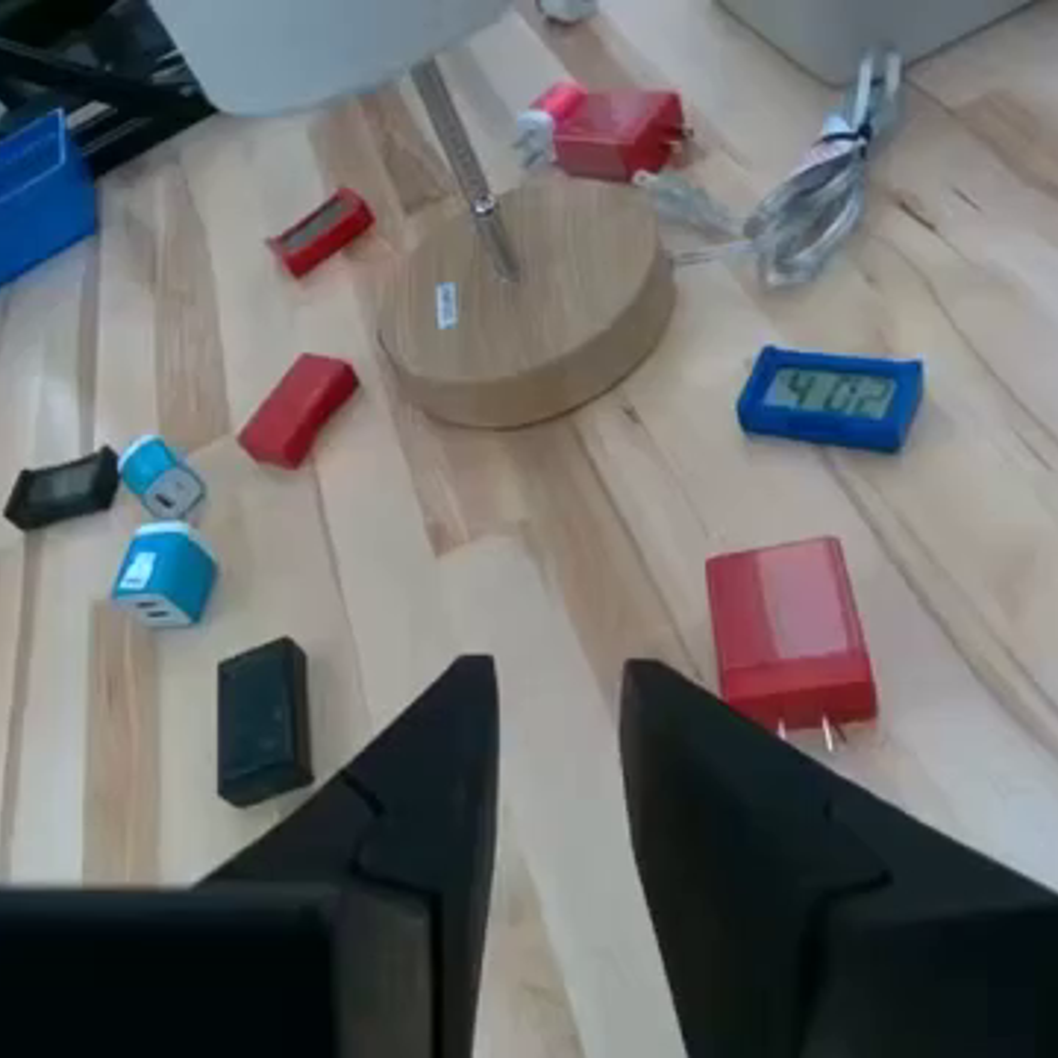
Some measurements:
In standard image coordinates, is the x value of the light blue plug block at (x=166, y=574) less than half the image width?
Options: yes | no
yes
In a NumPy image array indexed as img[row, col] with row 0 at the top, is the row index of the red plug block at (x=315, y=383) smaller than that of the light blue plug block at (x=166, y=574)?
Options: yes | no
yes
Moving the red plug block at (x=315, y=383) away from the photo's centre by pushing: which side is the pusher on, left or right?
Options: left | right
right
